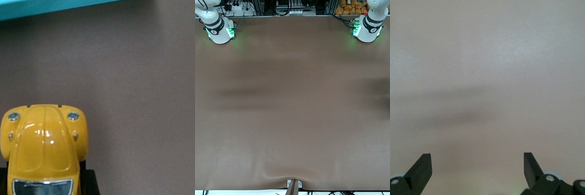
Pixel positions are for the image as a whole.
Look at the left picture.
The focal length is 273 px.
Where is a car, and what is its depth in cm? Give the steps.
Position in the image: (43, 152)
Edges: (7, 180), (80, 180)
Apparent size = 80 - 7 = 73 px
Real size ≈ 3.7 cm
Distance = focal length · real size / apparent size = 273 · 3.7 / 73 = 13.8 cm
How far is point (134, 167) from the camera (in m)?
0.285
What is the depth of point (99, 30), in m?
0.270
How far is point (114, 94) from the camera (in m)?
0.278
